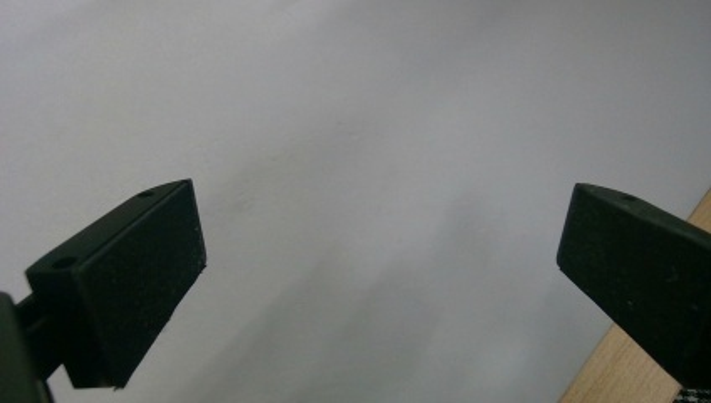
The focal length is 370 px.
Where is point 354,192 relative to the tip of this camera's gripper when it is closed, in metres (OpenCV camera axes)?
(-0.010, -0.006, 0.041)

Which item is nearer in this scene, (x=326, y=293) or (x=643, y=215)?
(x=643, y=215)

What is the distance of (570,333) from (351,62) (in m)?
0.154

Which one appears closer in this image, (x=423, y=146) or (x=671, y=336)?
(x=671, y=336)

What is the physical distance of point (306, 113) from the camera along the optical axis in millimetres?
174

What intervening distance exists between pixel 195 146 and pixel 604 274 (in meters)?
0.160

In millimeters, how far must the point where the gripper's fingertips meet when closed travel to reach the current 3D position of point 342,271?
38

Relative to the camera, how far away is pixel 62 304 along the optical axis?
57 mm

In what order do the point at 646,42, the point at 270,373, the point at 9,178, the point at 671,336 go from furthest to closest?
the point at 646,42 → the point at 9,178 → the point at 270,373 → the point at 671,336

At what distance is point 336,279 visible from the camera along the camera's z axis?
0.446 ft

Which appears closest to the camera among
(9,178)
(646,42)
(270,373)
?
(270,373)

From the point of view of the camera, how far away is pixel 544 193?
15.0 centimetres

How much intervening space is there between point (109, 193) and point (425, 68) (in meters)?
0.159

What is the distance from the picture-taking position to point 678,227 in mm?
62

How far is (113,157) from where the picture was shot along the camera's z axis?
0.541 ft

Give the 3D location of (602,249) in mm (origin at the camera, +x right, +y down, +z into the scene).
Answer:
(52, 10, 76)

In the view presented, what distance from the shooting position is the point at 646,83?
17.7 cm

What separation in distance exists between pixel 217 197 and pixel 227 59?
84 millimetres

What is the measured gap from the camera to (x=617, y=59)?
18.6 cm

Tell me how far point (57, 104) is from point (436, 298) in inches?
8.00

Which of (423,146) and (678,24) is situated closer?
(423,146)

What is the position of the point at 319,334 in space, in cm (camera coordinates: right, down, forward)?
(-1.3, 4.6, 12.7)

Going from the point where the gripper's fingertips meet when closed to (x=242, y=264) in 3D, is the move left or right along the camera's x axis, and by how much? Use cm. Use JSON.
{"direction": "left", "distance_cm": 5.3}

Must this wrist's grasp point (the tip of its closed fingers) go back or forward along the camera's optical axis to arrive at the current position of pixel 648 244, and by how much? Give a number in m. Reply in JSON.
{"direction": "back", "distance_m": 0.046}

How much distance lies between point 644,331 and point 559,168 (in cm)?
10.1

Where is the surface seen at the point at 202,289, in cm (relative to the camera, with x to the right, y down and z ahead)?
(-5.7, 3.3, 13.6)

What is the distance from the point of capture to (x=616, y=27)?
19.7 centimetres
